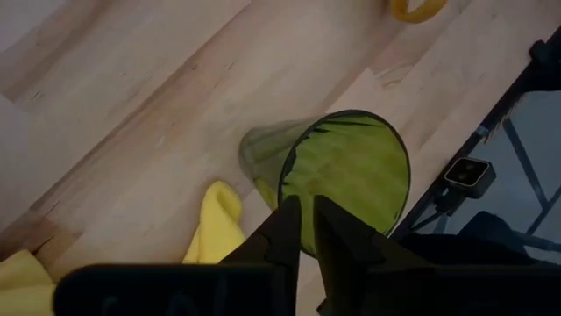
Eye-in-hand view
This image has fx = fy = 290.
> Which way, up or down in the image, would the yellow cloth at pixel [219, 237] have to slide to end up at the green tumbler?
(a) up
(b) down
a
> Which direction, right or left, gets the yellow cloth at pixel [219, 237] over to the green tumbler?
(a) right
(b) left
a
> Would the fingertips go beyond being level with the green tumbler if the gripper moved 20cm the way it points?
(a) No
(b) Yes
b
